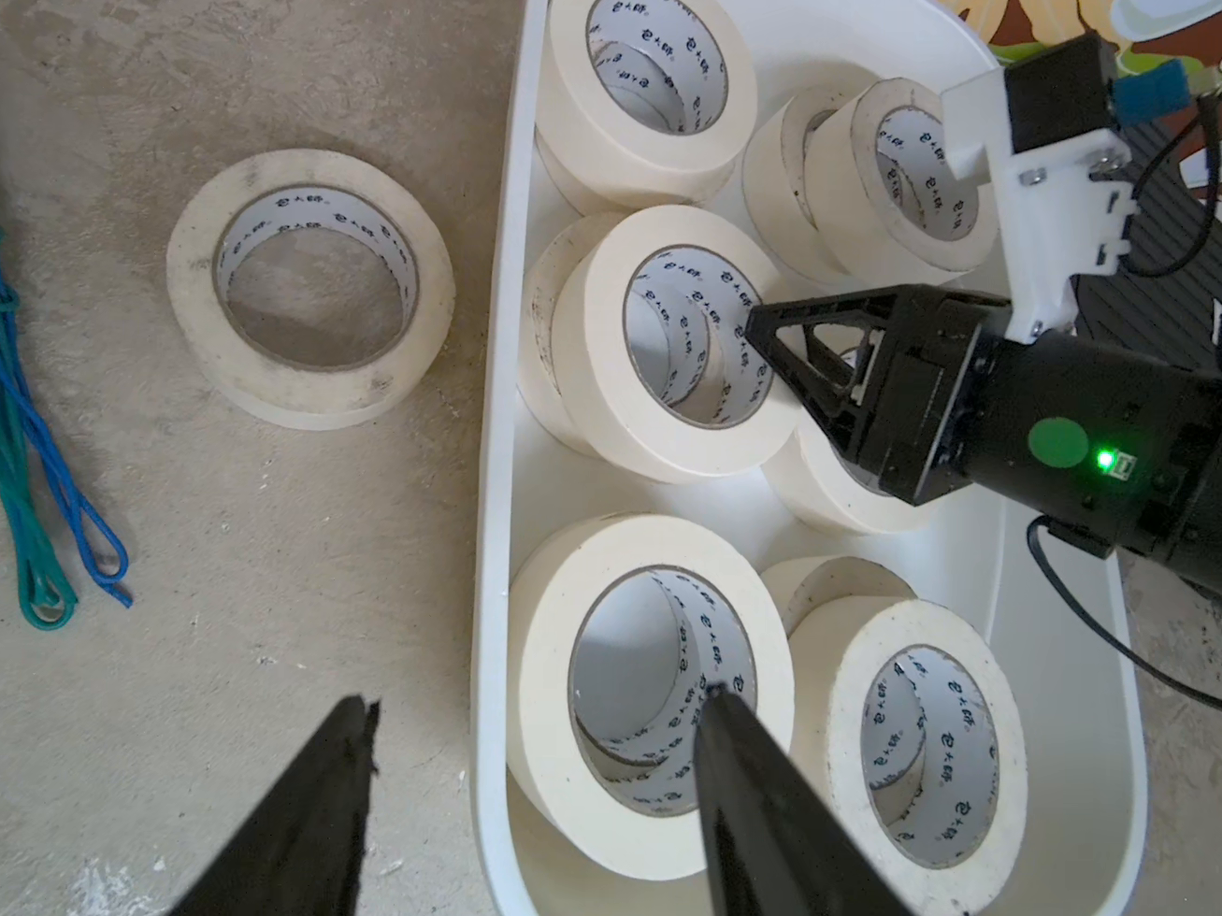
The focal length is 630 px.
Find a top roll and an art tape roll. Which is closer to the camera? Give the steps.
Top roll: pixel (651, 96), depth ≈ 37.7 cm
Art tape roll: pixel (289, 190), depth ≈ 26.9 cm
Comparison: 26.9 < 37.7
Closer to the camera: art tape roll
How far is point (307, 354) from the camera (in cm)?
29.0
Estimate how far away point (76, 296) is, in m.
0.262
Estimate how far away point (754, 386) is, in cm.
29.2
